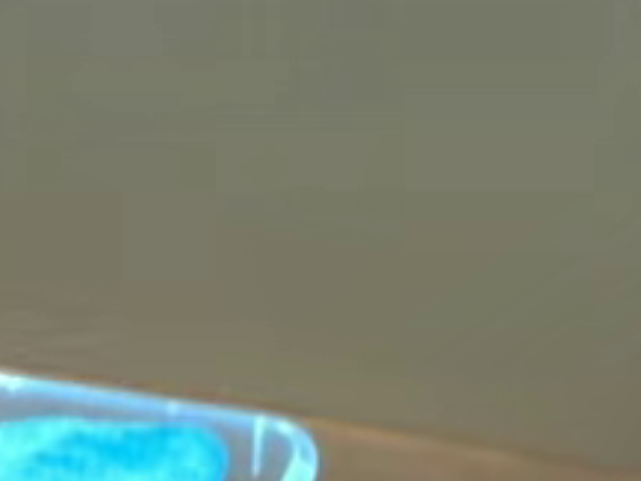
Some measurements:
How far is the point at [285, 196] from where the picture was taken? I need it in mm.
631 mm
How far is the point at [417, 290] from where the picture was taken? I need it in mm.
637 mm
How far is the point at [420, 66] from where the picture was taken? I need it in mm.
573 mm
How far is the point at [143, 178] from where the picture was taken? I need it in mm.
651 mm
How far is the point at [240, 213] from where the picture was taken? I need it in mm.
645 mm
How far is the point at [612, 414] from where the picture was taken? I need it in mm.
641 mm
